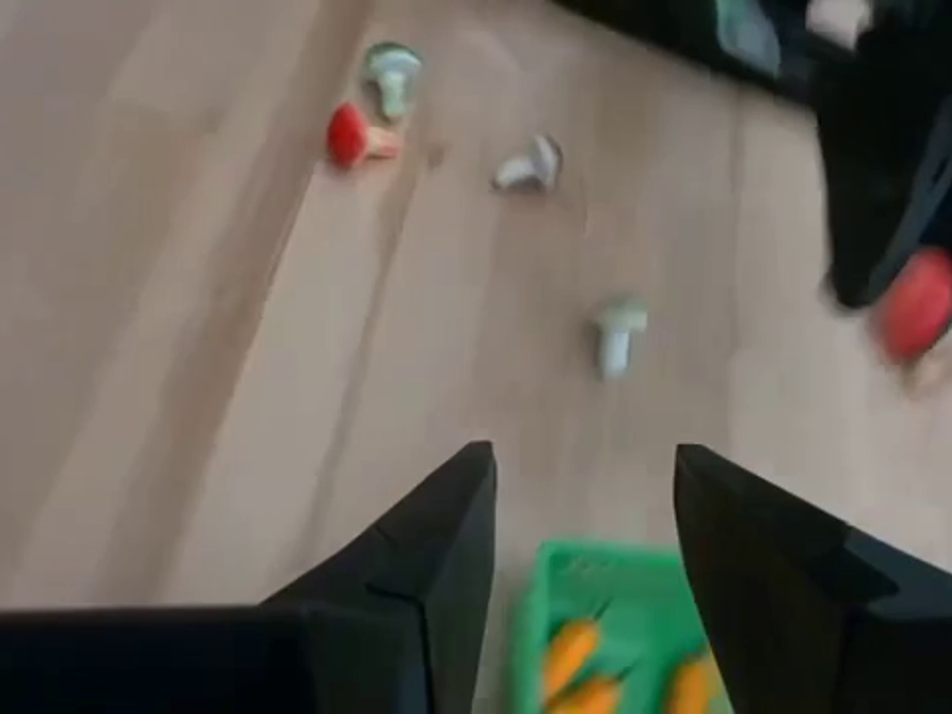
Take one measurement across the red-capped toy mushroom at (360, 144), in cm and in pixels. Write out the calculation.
True span ≈ 2.8 cm
Opposite edges: (329, 123), (380, 158)
Span in pixels = √((380 − 329)² + (158 − 123)²) = 62 px
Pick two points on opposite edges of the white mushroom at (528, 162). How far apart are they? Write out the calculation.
True span ≈ 3.1 cm
Opposite edges: (502, 162), (562, 162)
Span in pixels = 562 − 502 = 60 px
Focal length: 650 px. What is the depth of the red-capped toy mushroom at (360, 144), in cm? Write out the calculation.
Distance = focal length × true span / span in pixels = 650 × 2.8 / 62 = 29.4 cm
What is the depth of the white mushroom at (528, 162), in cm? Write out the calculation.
Distance = focal length × true span / span in pixels = 650 × 3.1 / 60 = 33.6 cm
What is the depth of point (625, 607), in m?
0.28
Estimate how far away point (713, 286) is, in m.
0.37
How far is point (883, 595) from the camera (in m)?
0.06
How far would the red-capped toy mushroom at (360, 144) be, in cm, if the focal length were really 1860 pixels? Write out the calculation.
Distance = focal length × true span / span in pixels = 1860 × 2.8 / 62 = 84.0 cm
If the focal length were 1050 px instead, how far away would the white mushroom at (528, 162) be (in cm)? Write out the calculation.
Distance = focal length × true span / span in pixels = 1050 × 3.1 / 60 = 54.2 cm
